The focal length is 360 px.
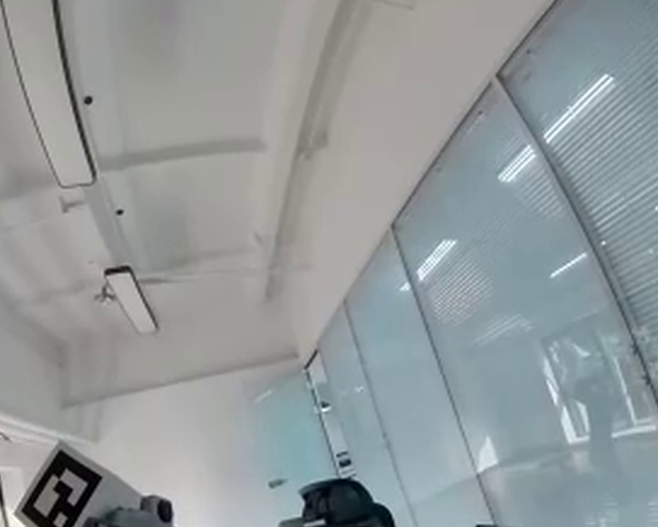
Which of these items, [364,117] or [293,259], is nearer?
[364,117]

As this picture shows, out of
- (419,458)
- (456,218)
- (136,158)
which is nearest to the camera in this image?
(456,218)

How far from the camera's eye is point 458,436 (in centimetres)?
176.2

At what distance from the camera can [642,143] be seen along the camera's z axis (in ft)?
2.783

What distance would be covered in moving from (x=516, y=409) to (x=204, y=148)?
2.811 meters

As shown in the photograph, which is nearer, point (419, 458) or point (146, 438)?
point (419, 458)

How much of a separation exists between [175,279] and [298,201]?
160.5 cm

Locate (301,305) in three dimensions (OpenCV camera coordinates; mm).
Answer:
(-356, 521, 4660)

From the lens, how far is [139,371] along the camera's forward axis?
457.9 centimetres

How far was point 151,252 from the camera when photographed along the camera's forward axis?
12.367 ft

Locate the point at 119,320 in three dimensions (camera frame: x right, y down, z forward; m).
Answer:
(-2.703, 0.616, 4.605)

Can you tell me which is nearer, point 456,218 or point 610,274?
point 610,274

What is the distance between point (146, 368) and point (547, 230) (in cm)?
489.9

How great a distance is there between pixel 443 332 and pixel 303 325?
299.2cm

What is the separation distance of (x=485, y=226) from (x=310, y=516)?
140.0cm

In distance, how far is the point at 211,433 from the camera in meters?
4.266

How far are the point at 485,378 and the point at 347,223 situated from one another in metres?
1.753

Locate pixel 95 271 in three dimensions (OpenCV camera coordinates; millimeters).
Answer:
(-2297, -2, 3537)

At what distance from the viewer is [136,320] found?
11.437 ft

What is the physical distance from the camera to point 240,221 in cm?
381.2

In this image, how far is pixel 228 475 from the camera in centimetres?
398.5

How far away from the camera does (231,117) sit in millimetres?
2741

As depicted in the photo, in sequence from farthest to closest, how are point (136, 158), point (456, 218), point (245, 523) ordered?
point (245, 523)
point (136, 158)
point (456, 218)
